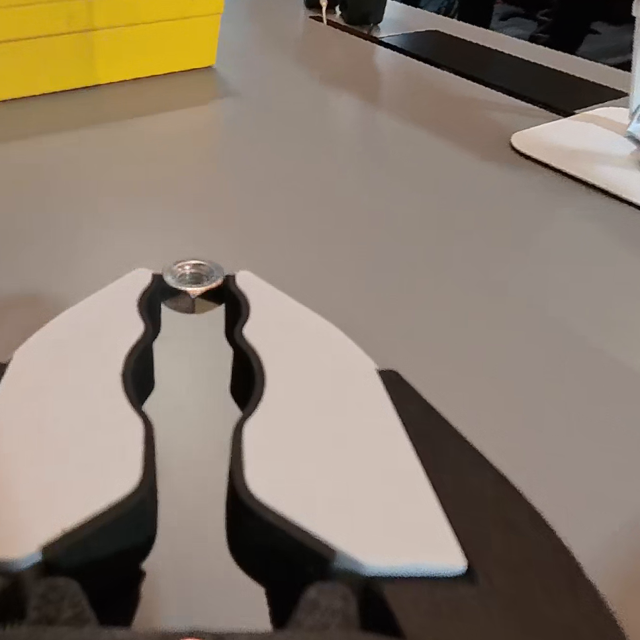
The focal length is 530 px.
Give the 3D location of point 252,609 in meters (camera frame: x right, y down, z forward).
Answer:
(-0.023, 0.093, 0.172)

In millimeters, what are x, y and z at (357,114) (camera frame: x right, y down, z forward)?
(27, -182, 490)

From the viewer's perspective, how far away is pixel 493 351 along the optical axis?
28.6 cm

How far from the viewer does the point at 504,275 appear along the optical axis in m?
0.34

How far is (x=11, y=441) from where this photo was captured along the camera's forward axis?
0.234ft

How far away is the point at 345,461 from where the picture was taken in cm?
8.1

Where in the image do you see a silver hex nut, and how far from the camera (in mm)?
(192, 286), 131 mm

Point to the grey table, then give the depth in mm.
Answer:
(316, 187), 383 mm

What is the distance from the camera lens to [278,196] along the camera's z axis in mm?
366

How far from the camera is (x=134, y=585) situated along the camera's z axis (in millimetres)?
168

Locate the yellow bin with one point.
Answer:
(62,36)

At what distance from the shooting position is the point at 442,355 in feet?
0.91

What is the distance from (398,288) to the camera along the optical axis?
1.022ft
